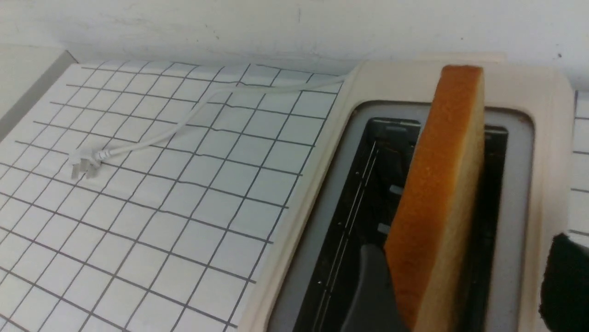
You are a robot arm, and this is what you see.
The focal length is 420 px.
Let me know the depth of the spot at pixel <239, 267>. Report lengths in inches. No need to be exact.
16 inches
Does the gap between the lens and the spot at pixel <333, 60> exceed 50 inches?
no
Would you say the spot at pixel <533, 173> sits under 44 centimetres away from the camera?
yes
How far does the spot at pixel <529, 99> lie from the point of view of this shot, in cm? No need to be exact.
21 centimetres
